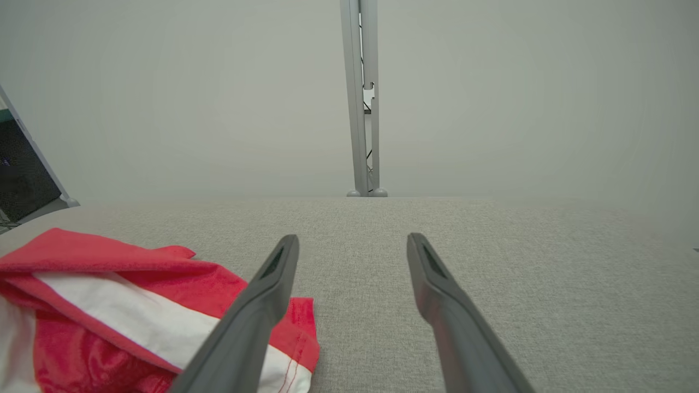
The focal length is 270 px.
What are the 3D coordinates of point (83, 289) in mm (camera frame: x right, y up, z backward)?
(-154, -44, -154)

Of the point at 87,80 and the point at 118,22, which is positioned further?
the point at 87,80

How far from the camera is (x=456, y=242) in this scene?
0.303m

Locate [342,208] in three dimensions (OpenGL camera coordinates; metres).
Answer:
(-0.006, 0.010, -0.398)

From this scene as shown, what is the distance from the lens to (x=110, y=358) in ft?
0.504

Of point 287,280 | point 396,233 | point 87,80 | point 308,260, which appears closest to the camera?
point 287,280

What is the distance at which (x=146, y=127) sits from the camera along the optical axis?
0.732 meters

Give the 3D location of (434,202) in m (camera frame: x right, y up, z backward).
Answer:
(0.135, 0.019, -0.409)

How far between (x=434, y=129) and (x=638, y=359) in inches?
22.24

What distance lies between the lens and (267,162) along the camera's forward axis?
29.18 inches

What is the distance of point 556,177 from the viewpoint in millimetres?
660

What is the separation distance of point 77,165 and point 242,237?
88.2 centimetres

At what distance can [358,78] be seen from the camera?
612 millimetres

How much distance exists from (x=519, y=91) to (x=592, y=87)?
0.152 metres

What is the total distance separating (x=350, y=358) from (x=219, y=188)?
741mm

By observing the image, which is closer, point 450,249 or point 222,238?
point 450,249

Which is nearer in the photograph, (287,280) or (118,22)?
(287,280)

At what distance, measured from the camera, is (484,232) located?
1.053 ft

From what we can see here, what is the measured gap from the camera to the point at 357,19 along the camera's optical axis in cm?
55.6

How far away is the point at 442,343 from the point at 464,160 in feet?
2.241

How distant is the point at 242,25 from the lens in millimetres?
582

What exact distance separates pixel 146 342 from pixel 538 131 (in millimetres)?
776

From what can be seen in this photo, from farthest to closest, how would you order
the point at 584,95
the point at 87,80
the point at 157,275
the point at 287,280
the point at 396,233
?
1. the point at 87,80
2. the point at 584,95
3. the point at 396,233
4. the point at 157,275
5. the point at 287,280
